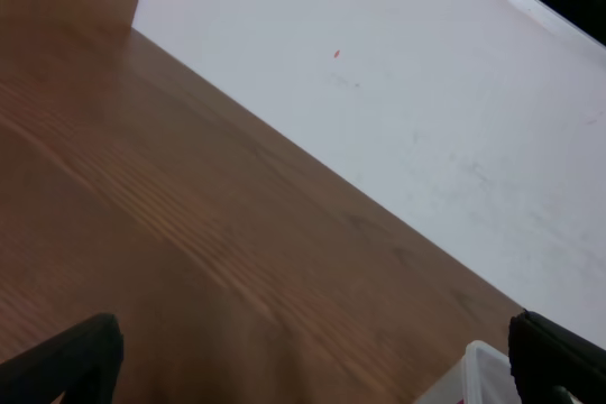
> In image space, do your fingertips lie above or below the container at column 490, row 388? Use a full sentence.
The fingertips appear above the container at column 490, row 388 in the picture.
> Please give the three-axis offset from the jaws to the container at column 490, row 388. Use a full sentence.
The arm brings its fingertips to the container by translating the gripper 0.146 metres to the right, 0.221 metres down and 0.148 metres forward.
